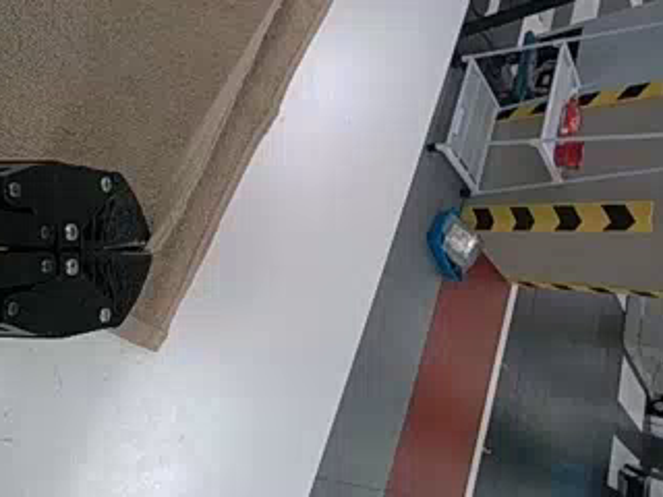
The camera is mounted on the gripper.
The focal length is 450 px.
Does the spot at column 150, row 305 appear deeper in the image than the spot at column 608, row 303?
nope
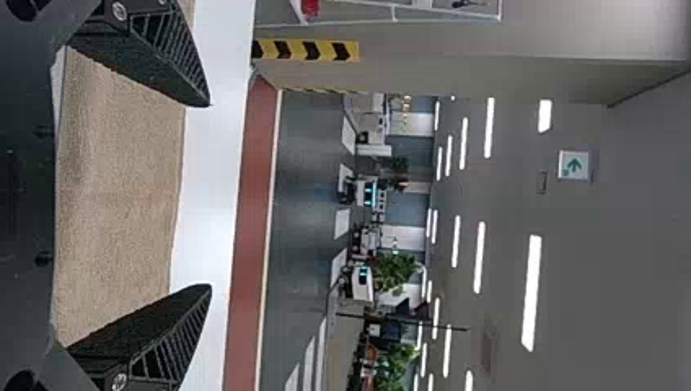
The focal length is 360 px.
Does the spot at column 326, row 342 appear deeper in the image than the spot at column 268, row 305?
yep
